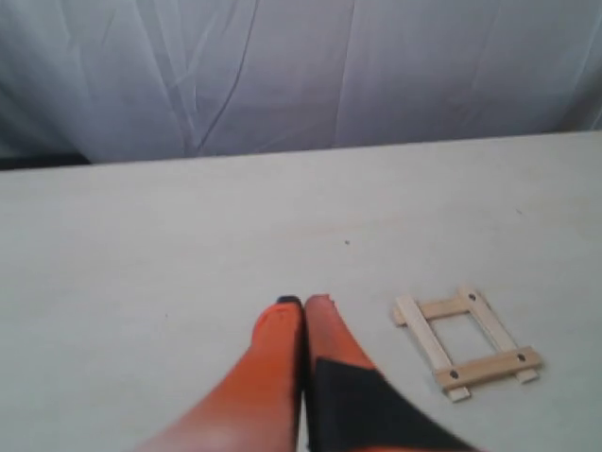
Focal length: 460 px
(1) How far does the camera sit from the spot at (399, 29) (cm)?
Solution: 73.3 centimeters
(2) Can you tell how far the spot at (417, 137) is from the camera (cm)?
Solution: 90.8 centimeters
(3) The spot at (300, 113) — depth (cm)?
Solution: 80.5 centimeters
(4) From where the camera stands, is the spot at (216, 328) or the spot at (553, 262) closer?
Solution: The spot at (216, 328)
(5) Could you figure out which of the spot at (21, 309) and the spot at (480, 217) is farther away?
Solution: The spot at (480, 217)
(6) Tell me how far it is between the spot at (300, 113) and the spot at (417, 137). Give it in cm.
Solution: 25.3 centimeters
(7) Please give distance of the spot at (21, 309) from the spot at (216, 328). Give it in cm.
Solution: 18.5 centimeters
